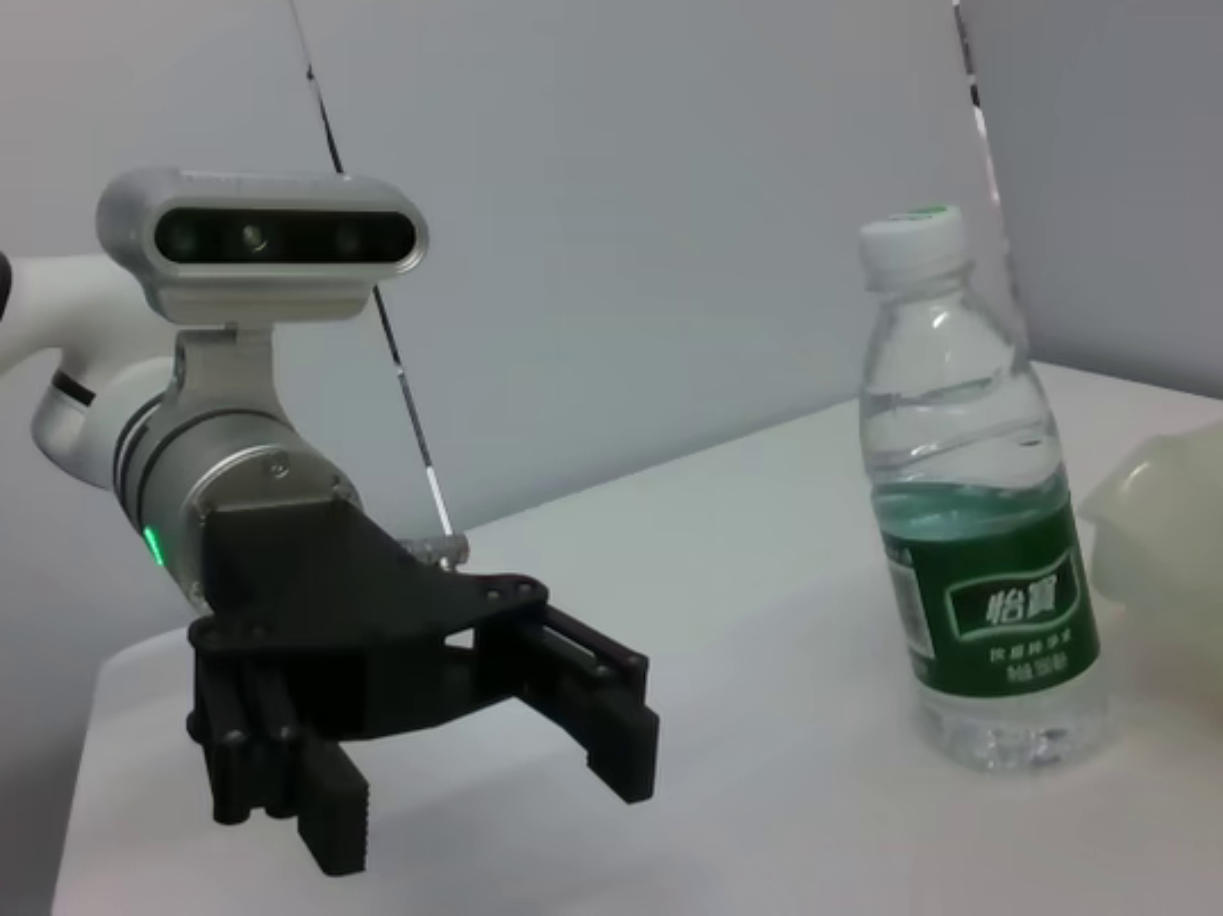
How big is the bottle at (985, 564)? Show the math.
Real span ≈ 17.9 cm
Edge pixels: (910, 211), (1029, 767)
Apparent span = √((1029 - 910)² + (767 - 211)²) = 569 px
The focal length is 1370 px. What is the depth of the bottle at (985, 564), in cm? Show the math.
Distance = focal length · real span / apparent span = 1370 · 17.9 / 569 = 43.1 cm
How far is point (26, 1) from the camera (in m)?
0.750
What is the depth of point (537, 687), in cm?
34.0
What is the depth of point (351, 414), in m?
0.839
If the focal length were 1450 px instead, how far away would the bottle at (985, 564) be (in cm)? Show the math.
Distance = focal length · real span / apparent span = 1450 · 17.9 / 569 = 45.6 cm
